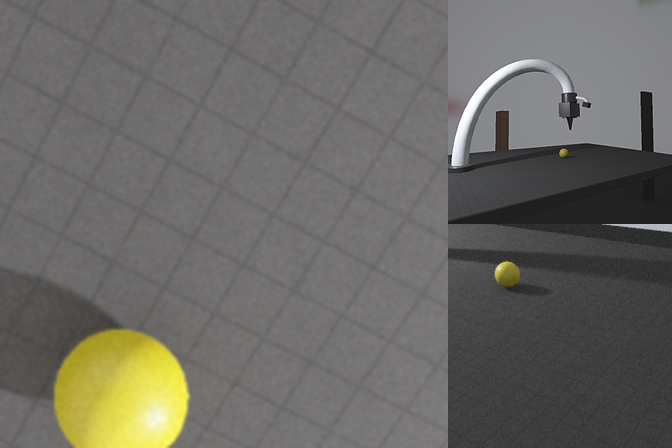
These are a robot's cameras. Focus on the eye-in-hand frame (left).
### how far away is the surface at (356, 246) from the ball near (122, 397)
~9.7 centimetres

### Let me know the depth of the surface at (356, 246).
~25.1 centimetres

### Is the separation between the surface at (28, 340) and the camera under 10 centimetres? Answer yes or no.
no

